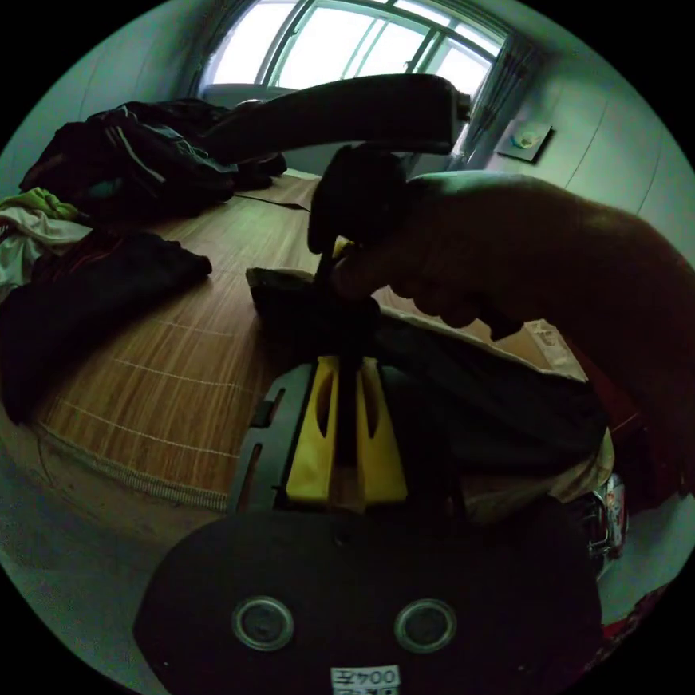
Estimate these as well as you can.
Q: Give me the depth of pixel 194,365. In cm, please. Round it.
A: 26
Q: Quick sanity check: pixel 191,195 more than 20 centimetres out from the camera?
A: Yep
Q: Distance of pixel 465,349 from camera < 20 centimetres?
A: Nope
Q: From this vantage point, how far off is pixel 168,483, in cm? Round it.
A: 16
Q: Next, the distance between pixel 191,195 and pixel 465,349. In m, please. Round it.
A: 0.86
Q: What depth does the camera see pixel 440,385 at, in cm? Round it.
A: 37
